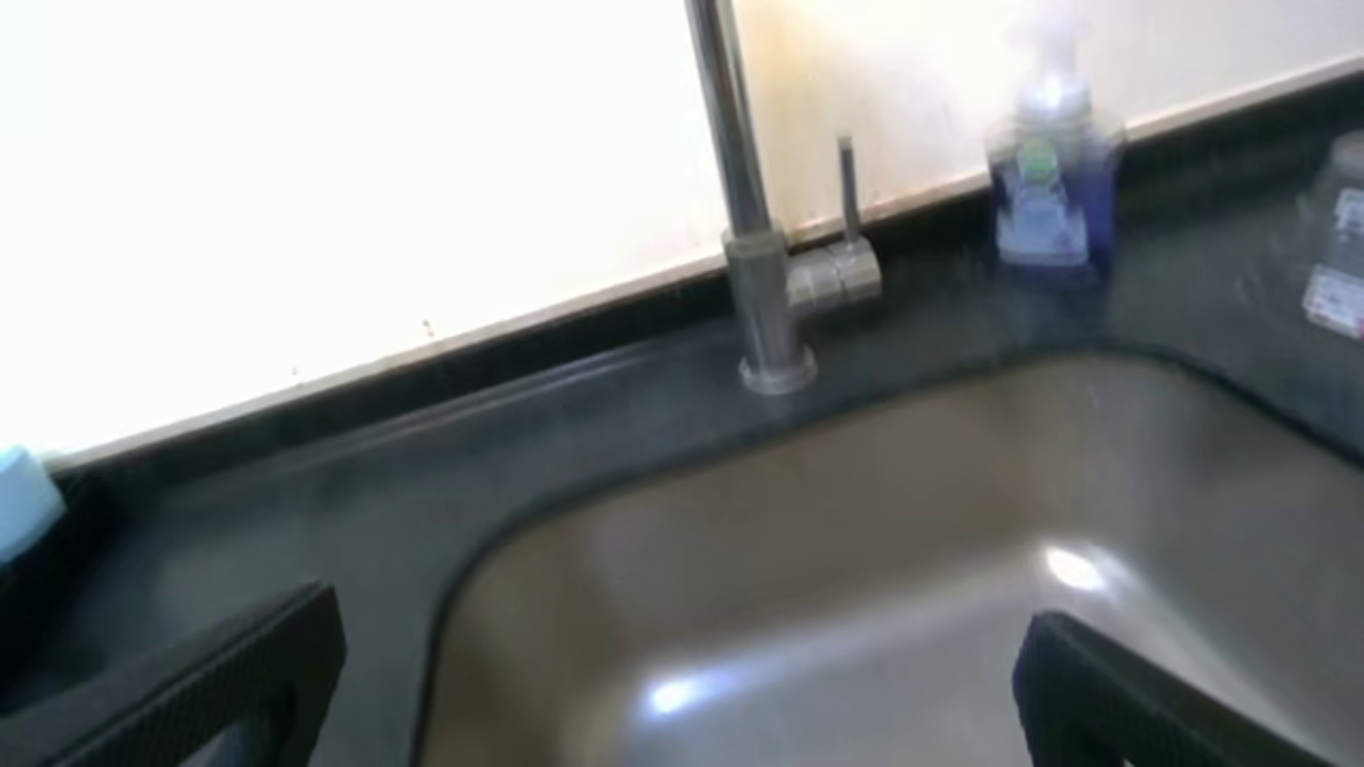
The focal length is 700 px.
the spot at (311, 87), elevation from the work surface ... 0.225m
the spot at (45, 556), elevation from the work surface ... 0.028m
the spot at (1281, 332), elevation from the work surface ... 0.000m
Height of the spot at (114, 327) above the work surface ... 0.122m
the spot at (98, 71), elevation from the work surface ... 0.262m
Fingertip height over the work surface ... 0.178m
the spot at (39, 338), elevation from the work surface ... 0.129m
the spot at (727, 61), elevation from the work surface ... 0.191m
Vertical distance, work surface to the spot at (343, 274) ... 0.111m
